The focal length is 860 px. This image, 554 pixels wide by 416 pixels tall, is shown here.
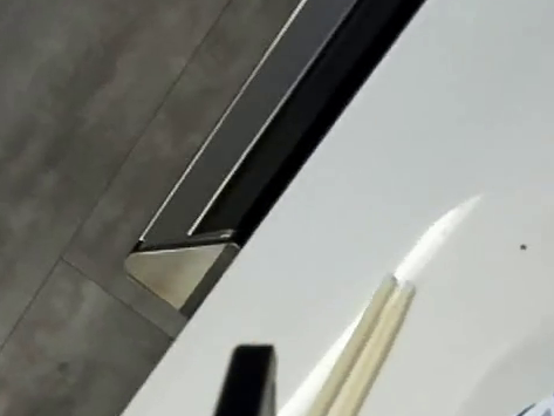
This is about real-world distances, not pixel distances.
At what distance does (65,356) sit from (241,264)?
1.087 m

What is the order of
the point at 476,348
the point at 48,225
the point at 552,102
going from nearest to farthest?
the point at 552,102
the point at 476,348
the point at 48,225

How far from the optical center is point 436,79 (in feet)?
1.014

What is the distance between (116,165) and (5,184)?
0.175 m

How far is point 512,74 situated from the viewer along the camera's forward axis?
0.305 m

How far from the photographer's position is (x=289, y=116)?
372 millimetres

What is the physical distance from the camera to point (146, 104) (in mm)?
1256

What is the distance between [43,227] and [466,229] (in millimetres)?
1085

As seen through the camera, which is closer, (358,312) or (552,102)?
(552,102)

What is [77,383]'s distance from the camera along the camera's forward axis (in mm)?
1363

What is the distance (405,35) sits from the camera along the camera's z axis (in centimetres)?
30.7

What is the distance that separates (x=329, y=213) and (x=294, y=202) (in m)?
0.014

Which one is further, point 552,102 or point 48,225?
point 48,225

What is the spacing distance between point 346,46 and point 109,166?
0.960 meters

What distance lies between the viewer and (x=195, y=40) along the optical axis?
122.6 cm

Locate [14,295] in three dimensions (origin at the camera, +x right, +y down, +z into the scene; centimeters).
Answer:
(-40.2, 13.8, 135.1)

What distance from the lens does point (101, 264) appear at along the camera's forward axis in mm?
1317

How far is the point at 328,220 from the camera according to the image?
1.079 feet

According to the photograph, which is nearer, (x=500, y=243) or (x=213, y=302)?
(x=500, y=243)

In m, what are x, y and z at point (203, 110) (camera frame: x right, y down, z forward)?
(-0.102, -0.135, 1.245)

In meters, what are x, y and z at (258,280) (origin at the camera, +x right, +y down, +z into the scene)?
(-0.007, 0.029, 0.340)

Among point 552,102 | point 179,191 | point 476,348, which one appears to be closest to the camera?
point 552,102

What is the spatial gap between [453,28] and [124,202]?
102.8 centimetres
